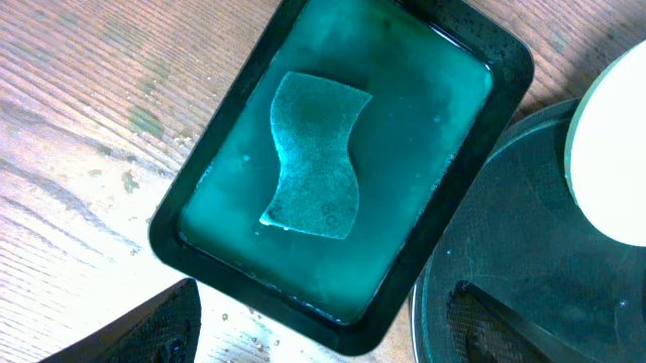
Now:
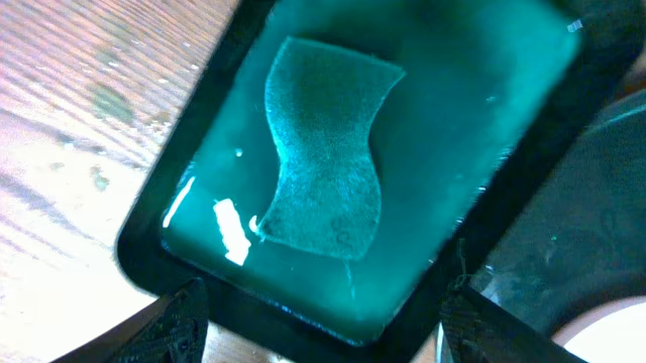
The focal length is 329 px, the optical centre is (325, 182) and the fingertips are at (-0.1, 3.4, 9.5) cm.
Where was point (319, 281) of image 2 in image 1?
[311, 264]
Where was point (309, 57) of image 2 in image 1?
[303, 85]
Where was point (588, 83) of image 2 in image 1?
[502, 105]
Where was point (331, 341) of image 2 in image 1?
[322, 318]
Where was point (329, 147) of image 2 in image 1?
[319, 149]
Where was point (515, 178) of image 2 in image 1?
[459, 175]
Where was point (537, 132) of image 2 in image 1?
[471, 141]
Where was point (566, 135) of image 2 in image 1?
[491, 141]
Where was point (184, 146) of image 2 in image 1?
[205, 152]
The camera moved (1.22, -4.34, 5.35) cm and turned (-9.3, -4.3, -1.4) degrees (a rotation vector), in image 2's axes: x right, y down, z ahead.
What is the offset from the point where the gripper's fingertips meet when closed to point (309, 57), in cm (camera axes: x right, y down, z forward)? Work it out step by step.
Same point in image 1: (303, 85)
Lens distortion: small
Without the rotation = (303, 85) rotated by (9.3, 4.3, 1.4) degrees = (330, 23)
Disparity in y = 23 - 57 = -34 px
Pixels from centre = 23 - 182 = -159 px
Depth = (focal length * move down - pixels from centre * move ahead) / disparity = (329 * (-4.34) - (-159) * 5.35) / (-34) = (-1427.86 - (-850.65)) / (-34) = -577.21 / (-34) = 17.0 cm
Right of the camera = (x - centre x) * depth / focal length = (309 - 325) * 17.0 / 329 = -0.8 cm
Down from the camera = (y - centre y) * depth / focal length = (57 - 182) * 17.0 / 329 = -6.5 cm
From the fingertips = (right, down, depth) - fingertips = (-0.8, -6.5, 17.0) - (-0.1, 3.4, 9.5) = (-0.7, -9.9, 7.5) cm
Would closing now pinch that exact spot? no
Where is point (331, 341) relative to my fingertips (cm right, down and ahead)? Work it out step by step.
Same point in image 1: (322, 318)
Lens distortion: small
Without the rotation = (322, 318) rotated by (9.3, 4.3, 1.4) degrees = (344, 259)
Disparity in y = 259 - 341 = -82 px
Pixels from centre = 259 - 182 = 77 px
Depth = (focal length * move down - pixels from centre * move ahead) / disparity = (329 * (-4.34) - 77 * 5.35) / (-82) = (-1427.86 - 411.95) / (-82) = -1839.81 / (-82) = 22.4 cm
Right of the camera = (x - centre x) * depth / focal length = (331 - 325) * 22.4 / 329 = 0.4 cm
Down from the camera = (y - centre y) * depth / focal length = (341 - 182) * 22.4 / 329 = 10.8 cm
From the fingertips = (right, down, depth) - fingertips = (0.4, 10.8, 22.4) - (-0.1, 3.4, 9.5) = (0.5, 7.4, 12.9) cm
Would closing now pinch that exact spot? no
